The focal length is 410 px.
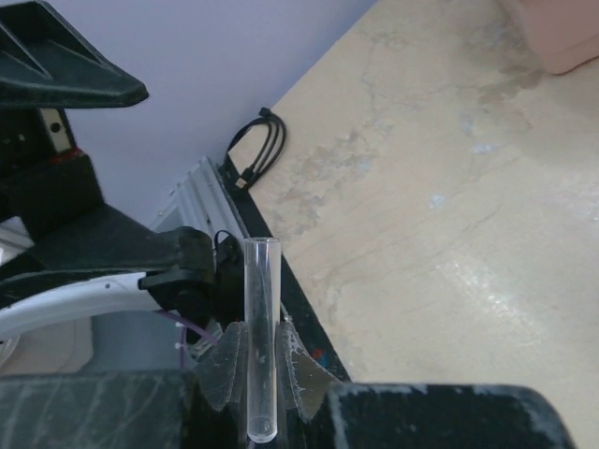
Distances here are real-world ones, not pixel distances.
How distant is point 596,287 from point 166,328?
1.685 ft

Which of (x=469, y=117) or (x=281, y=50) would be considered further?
(x=281, y=50)

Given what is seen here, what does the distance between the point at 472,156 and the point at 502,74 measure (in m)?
0.102

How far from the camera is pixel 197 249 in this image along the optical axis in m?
0.231

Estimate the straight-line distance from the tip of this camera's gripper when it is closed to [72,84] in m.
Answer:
0.120

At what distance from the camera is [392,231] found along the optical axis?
0.452 meters

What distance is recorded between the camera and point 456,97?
47.5 cm

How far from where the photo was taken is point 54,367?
0.549m

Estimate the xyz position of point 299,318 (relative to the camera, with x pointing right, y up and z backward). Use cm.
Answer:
(-0.2, -11.0, -47.6)

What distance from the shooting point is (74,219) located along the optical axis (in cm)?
24.1

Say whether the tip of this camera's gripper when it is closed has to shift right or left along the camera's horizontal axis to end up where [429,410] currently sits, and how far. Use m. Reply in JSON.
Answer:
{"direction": "right", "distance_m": 0.023}

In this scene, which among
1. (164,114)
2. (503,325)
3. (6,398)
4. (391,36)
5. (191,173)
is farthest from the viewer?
(191,173)

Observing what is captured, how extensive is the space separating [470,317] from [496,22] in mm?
344

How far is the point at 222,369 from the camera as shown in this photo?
90 millimetres

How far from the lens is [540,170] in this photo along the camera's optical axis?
0.391m

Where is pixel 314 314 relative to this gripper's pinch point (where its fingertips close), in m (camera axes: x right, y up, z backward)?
(0.030, -0.065, -0.321)

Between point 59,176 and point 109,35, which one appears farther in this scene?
point 109,35

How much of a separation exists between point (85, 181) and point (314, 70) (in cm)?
48.9

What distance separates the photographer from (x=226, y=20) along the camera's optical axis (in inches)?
22.67

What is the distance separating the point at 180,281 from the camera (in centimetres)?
20.9

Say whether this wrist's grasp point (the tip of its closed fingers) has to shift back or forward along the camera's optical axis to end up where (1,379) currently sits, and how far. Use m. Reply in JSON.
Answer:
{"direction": "back", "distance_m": 0.113}

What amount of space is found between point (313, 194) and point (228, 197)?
0.164 meters

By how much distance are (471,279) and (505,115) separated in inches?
6.98

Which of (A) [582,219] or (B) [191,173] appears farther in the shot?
(B) [191,173]

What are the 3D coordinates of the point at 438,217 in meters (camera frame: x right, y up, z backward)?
(0.142, 0.007, -0.429)

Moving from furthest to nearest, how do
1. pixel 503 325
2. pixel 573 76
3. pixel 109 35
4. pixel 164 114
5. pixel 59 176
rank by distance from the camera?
pixel 164 114, pixel 109 35, pixel 573 76, pixel 503 325, pixel 59 176

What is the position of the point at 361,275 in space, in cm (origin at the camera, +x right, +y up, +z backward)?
(6.7, -5.6, -45.2)
